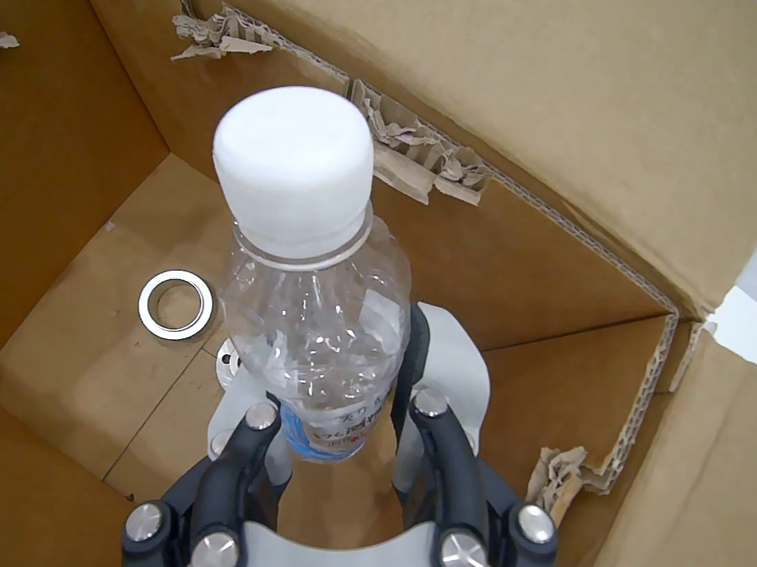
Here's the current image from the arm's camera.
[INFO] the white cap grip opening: 1.0 in
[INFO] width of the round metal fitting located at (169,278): 2.0 in
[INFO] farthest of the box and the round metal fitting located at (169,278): The round metal fitting
